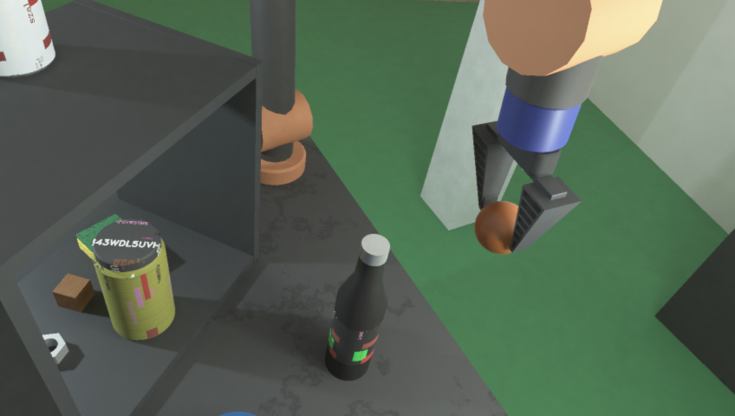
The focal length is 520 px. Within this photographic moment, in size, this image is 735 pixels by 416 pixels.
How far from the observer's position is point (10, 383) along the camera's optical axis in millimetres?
467

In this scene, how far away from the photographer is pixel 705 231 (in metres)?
2.33

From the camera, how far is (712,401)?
1.69m

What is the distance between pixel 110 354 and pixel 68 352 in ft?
0.16

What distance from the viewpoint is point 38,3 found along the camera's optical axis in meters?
0.47

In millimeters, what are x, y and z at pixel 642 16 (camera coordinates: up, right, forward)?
(138, 198, 378)

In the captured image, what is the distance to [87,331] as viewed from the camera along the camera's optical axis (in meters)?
0.66

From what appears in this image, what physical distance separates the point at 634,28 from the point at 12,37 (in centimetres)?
51.3

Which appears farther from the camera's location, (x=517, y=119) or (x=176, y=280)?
(x=176, y=280)

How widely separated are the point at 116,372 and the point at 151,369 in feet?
0.13

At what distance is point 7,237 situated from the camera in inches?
14.11

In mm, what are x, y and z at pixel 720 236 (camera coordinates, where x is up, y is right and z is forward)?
(-125, 1566, 2325)

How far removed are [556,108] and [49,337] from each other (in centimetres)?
61.5

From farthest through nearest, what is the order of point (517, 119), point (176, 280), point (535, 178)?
point (176, 280), point (535, 178), point (517, 119)

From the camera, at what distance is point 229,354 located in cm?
68.0

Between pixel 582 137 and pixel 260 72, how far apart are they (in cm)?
250.6

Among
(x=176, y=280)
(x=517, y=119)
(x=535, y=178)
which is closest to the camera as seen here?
(x=517, y=119)

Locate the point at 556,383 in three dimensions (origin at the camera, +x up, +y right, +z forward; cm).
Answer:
(-55.3, 59.7, 165.2)

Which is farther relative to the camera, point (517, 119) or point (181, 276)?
point (181, 276)

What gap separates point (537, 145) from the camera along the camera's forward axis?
0.44 m

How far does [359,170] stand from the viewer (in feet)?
7.42

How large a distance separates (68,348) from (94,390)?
0.07 metres
